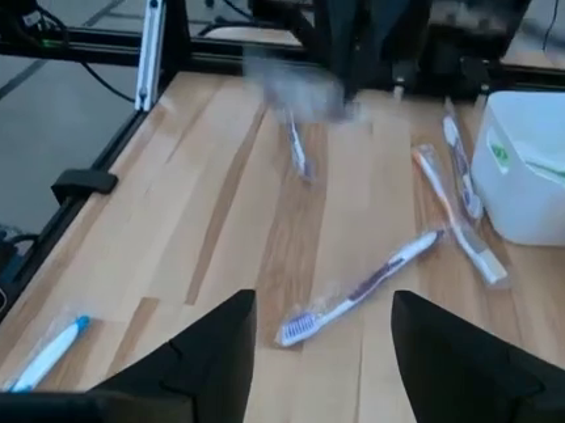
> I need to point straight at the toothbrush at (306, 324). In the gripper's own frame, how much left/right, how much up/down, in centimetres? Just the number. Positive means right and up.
(0.5, -12.4)
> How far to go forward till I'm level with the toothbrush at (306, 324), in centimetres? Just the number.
18.6
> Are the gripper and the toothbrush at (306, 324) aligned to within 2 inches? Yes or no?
no
